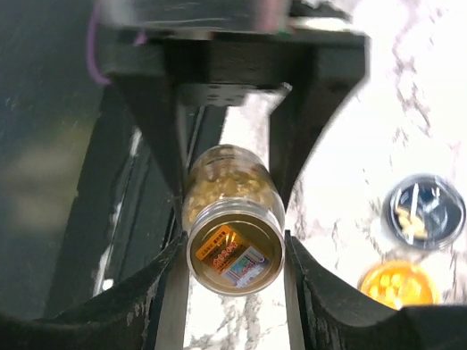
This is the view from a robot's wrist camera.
Where along the depth axis is the translucent orange round dish seen at (397, 283), counting from the camera?
35.5 cm
What's the actual width across the lid seen at (425, 210)?
7.6 cm
